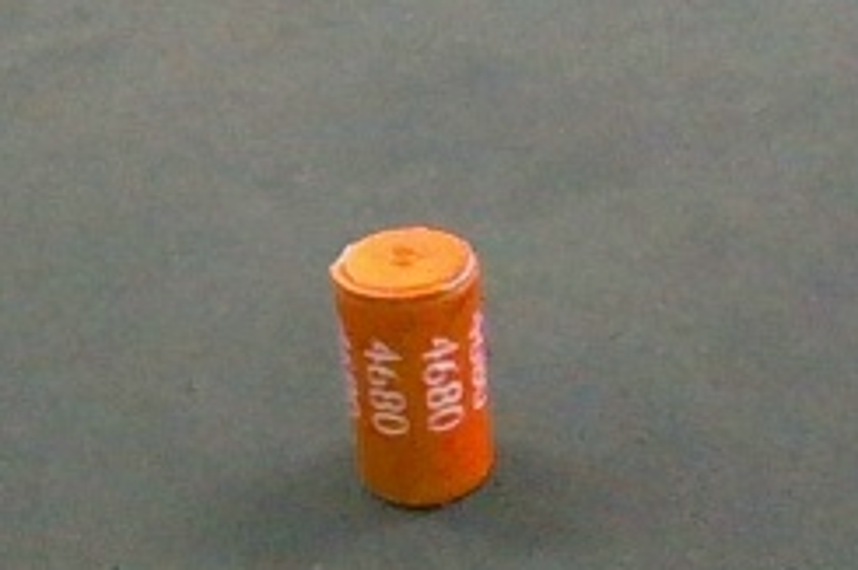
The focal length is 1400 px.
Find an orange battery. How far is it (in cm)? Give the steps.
Position in the image: (407, 285)
Edges: (399, 232), (436, 506)
Apparent span = sqrt((436 - 399)^2 + (506 - 232)^2) = 276 px
Physical span: about 8.7 cm
Distance = focal length * physical span / apparent span = 1400 * 8.7 / 276 = 44.1 cm
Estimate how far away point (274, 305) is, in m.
0.559
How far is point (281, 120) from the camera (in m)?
0.722
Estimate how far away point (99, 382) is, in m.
0.515
